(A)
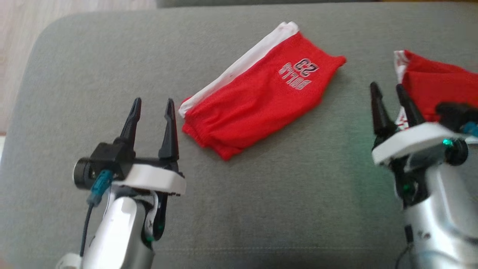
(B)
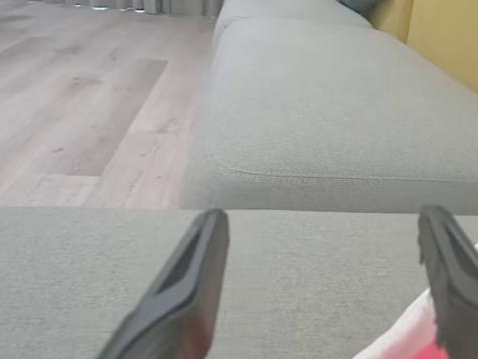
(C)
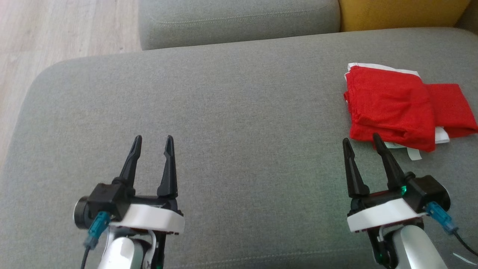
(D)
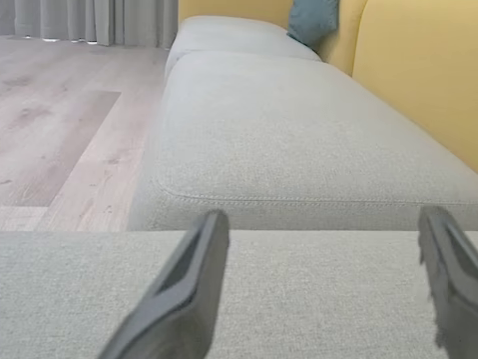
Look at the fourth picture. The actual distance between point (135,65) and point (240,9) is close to 0.73m.
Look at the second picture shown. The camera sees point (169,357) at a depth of 0.08m.
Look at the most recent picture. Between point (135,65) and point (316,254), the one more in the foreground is point (316,254).
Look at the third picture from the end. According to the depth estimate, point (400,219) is 0.45m from the camera.
